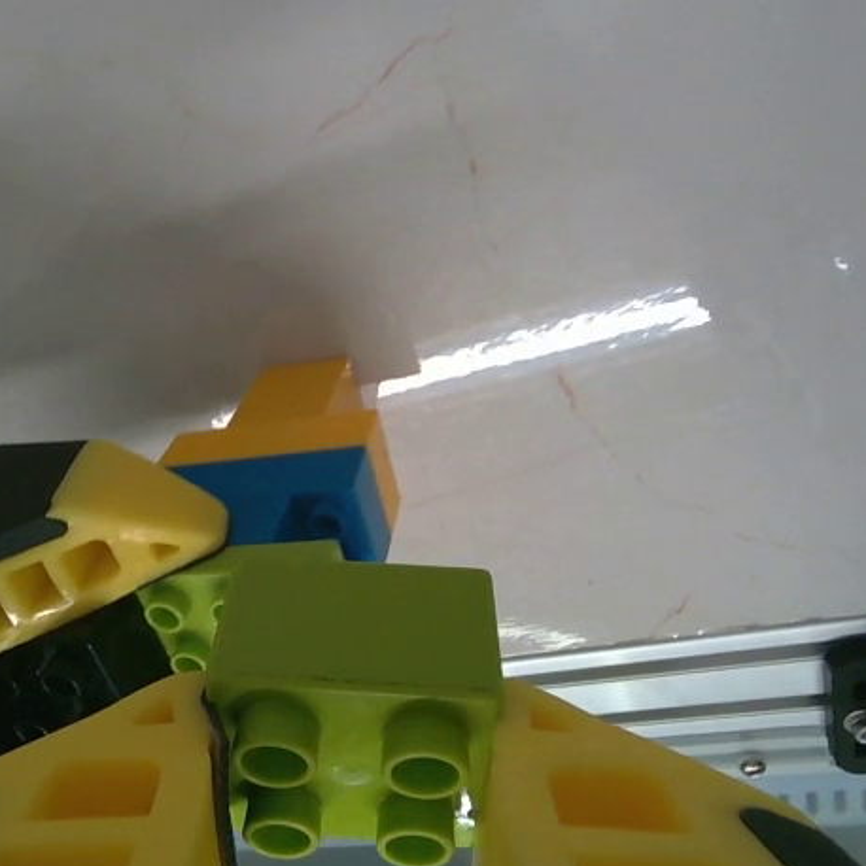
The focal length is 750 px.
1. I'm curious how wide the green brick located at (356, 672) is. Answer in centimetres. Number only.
3.1
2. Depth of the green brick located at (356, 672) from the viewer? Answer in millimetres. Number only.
79
